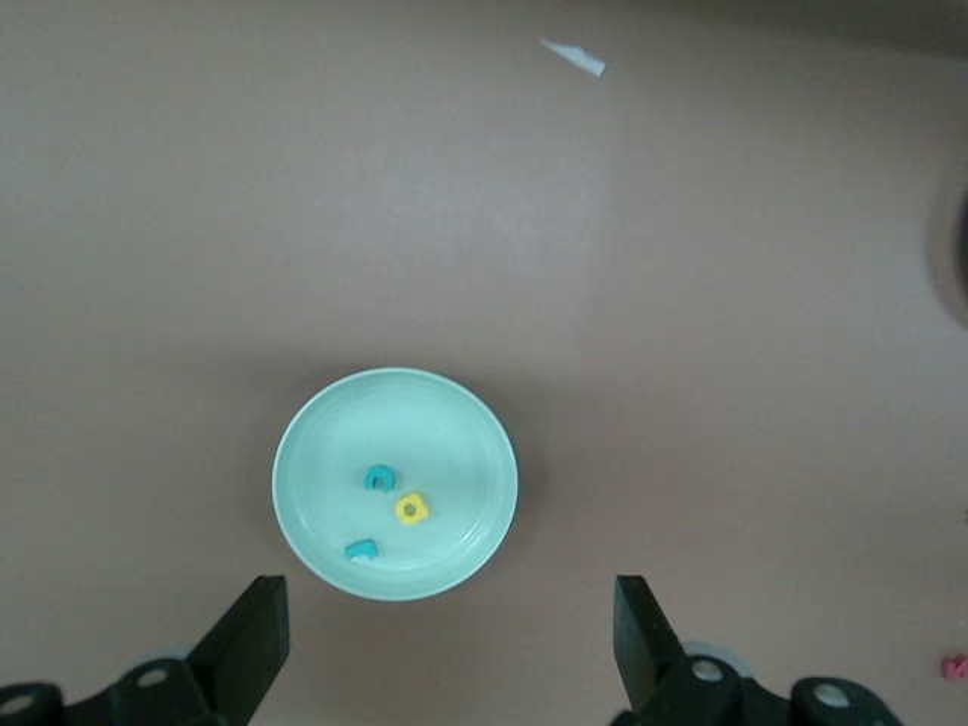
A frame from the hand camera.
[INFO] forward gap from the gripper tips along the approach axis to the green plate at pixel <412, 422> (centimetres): 33
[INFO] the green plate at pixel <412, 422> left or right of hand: left
